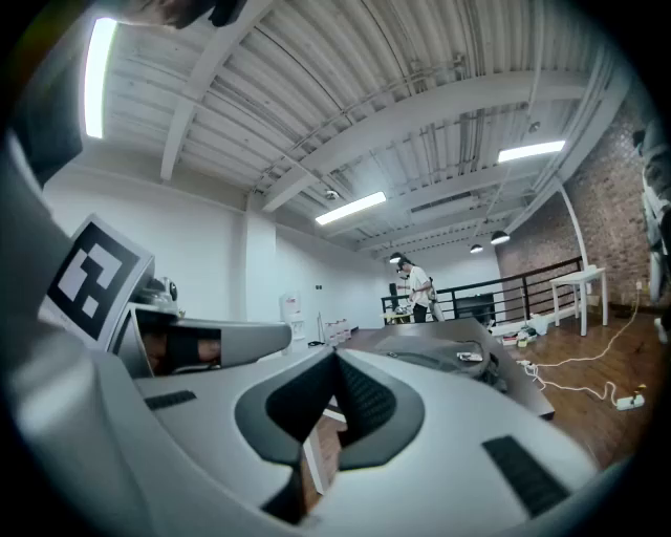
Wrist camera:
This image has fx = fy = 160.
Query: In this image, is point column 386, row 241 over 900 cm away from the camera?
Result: No
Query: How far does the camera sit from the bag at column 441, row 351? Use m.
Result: 0.410 m
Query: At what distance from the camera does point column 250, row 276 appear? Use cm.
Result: 214.3 cm
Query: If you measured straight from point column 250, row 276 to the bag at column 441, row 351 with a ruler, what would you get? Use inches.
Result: 92.8 in
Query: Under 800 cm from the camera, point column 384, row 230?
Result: Yes
